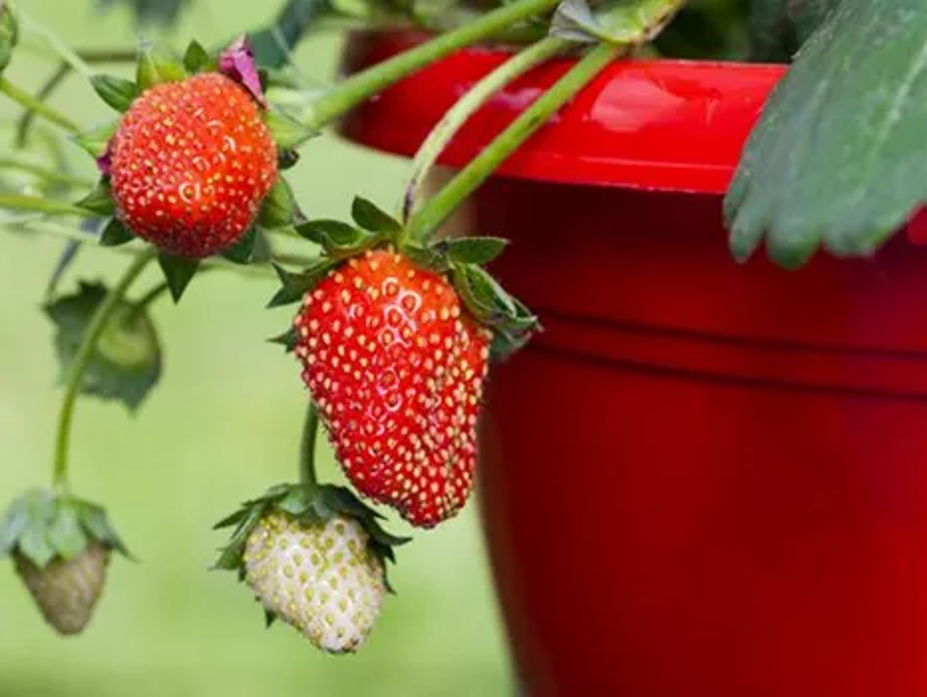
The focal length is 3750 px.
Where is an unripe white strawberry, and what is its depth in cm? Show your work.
Position in the image: (317, 578)
Opposite edges: (257, 524), (372, 624)
Span in pixels = sqrt((372 - 257)**2 + (624 - 524)**2) = 152 px
Real span ~ 2.2 cm
Depth = focal length * real span / span in pixels = 3750 * 2.2 / 152 = 54.3 cm
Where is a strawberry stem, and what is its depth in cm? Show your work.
Position in the image: (86, 363)
Opposite edges: (54, 486), (150, 247)
Span in pixels = sqrt((150 - 54)**2 + (486 - 247)**2) = 258 px
Real span ~ 4.2 cm
Depth = focal length * real span / span in pixels = 3750 * 4.2 / 258 = 61.0 cm
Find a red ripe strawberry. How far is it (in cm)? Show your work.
Position in the image: (396, 381)
Opposite edges: (363, 255), (434, 524)
Span in pixels = sqrt((434 - 363)**2 + (524 - 255)**2) = 278 px
Real span ~ 3.9 cm
Depth = focal length * real span / span in pixels = 3750 * 3.9 / 278 = 52.6 cm
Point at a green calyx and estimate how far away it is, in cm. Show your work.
Position in the image: (424, 257)
Opposite edges: (295, 230), (538, 321)
Span in pixels = sqrt((538 - 295)**2 + (321 - 230)**2) = 259 px
Real span ~ 3.7 cm
Depth = focal length * real span / span in pixels = 3750 * 3.7 / 259 = 53.6 cm
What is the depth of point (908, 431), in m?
0.564
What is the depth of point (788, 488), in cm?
57.5
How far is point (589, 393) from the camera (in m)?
0.594
